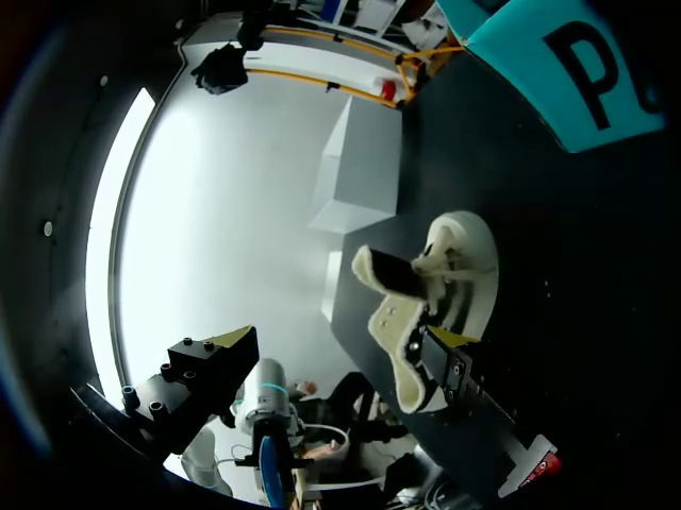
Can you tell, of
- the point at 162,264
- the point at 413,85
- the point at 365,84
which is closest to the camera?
the point at 162,264

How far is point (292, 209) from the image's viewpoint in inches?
63.54

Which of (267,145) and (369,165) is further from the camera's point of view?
(267,145)

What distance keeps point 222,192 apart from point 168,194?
0.498 metres

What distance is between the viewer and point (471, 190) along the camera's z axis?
26.0 cm

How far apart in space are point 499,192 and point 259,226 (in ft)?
5.107

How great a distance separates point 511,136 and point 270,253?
156.6 centimetres

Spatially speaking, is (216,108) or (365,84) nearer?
(216,108)

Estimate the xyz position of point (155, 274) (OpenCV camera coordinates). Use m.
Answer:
(-1.466, 0.182, 1.323)

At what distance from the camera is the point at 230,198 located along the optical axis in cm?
149.5

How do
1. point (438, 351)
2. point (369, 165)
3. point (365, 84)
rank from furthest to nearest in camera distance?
point (365, 84) → point (369, 165) → point (438, 351)

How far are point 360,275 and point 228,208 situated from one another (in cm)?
154.4

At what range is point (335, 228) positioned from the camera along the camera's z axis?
752 mm

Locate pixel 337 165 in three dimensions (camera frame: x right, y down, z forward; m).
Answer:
(-0.014, -0.331, 0.817)

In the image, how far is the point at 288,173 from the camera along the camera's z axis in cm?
160.9

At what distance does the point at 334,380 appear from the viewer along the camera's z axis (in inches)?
66.29

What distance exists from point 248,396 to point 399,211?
0.507 meters

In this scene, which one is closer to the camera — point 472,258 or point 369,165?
point 472,258

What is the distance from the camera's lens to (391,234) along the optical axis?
0.482 metres

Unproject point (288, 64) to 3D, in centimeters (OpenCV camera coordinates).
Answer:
(-52.8, -188.0, 162.3)

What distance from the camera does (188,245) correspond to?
4.624ft

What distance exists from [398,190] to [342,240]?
1246 mm

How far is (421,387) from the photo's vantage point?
0.201 m
